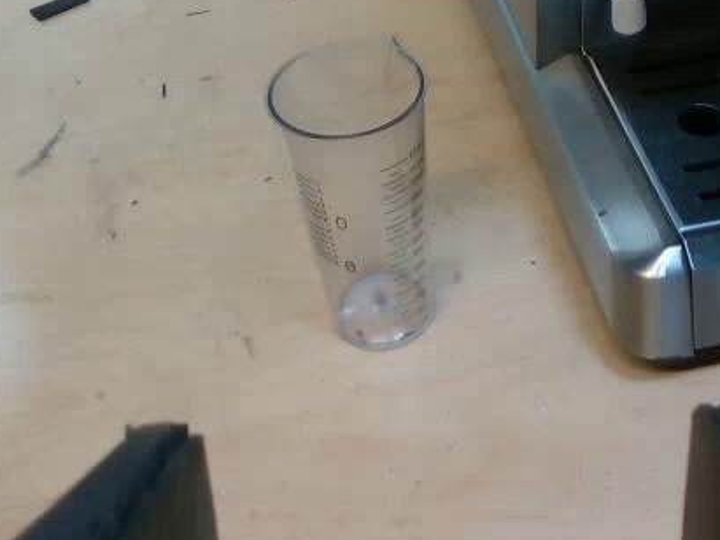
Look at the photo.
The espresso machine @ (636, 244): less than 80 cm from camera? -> yep
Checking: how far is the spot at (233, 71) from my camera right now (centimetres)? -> about 55.6 cm
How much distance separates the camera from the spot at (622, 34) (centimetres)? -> about 40.4 cm
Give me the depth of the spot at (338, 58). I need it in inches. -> about 14.1 in
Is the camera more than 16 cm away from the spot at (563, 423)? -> yep
